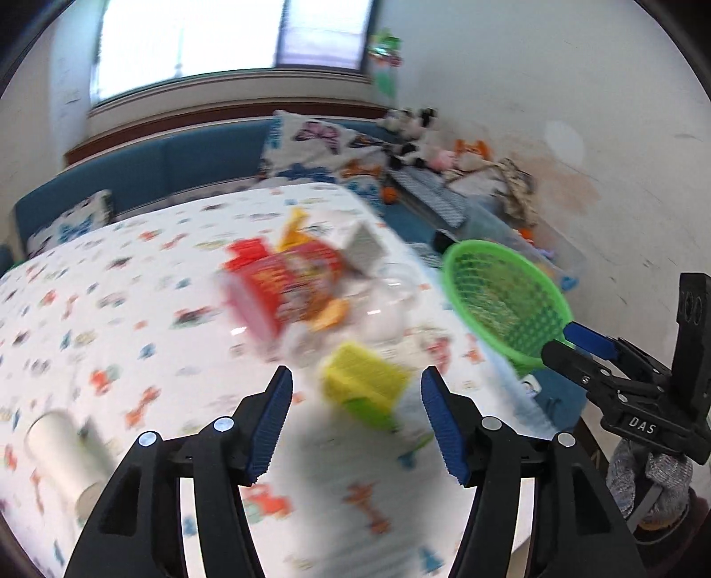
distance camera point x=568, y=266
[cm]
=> 78.7 cm
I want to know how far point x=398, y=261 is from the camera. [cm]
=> 40.3 cm
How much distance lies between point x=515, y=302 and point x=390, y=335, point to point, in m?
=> 0.390 m
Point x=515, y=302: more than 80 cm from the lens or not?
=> no
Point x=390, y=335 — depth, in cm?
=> 26.8 cm
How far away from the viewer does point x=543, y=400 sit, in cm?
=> 59.0 cm
